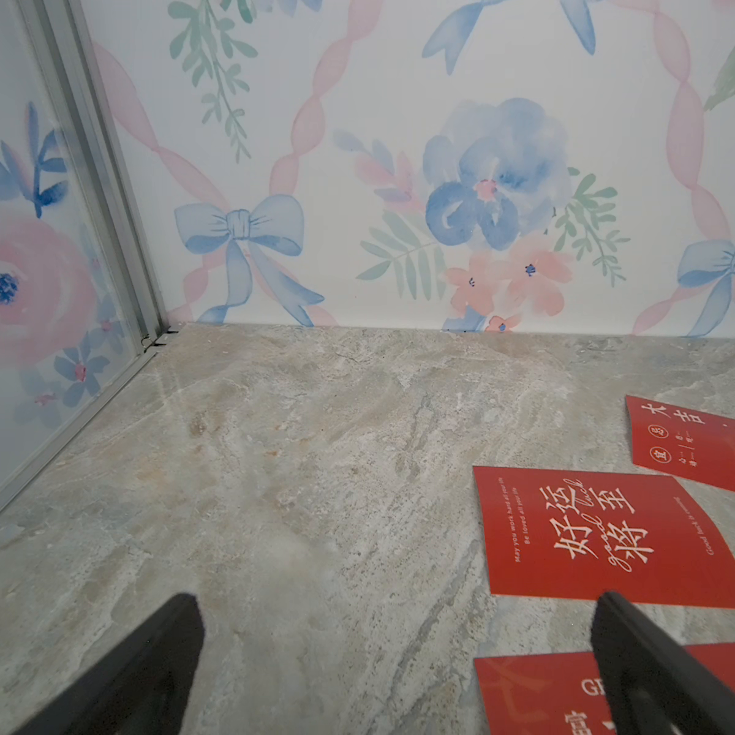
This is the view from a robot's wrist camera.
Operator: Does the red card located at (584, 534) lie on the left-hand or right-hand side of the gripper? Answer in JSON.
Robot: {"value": "right"}
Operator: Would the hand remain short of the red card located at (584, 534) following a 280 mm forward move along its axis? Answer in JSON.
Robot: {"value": false}
